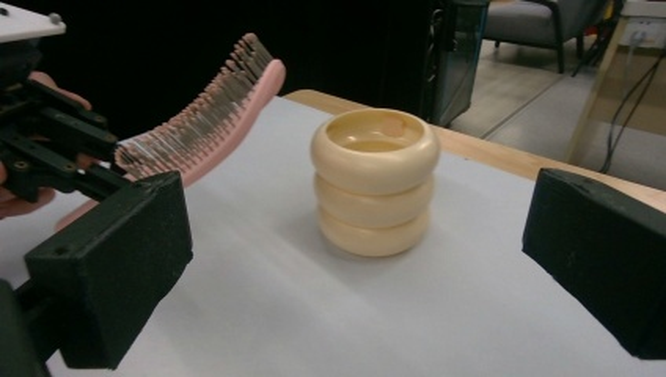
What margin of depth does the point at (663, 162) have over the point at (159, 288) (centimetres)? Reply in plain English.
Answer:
Roughly 148.7 centimetres.
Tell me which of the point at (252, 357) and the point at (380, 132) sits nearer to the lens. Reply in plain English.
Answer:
I'd say the point at (252, 357).
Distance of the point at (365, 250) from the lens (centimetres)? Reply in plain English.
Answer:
It's 28.2 centimetres away.
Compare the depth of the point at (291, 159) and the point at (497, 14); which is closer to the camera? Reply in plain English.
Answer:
The nearer one is the point at (291, 159).
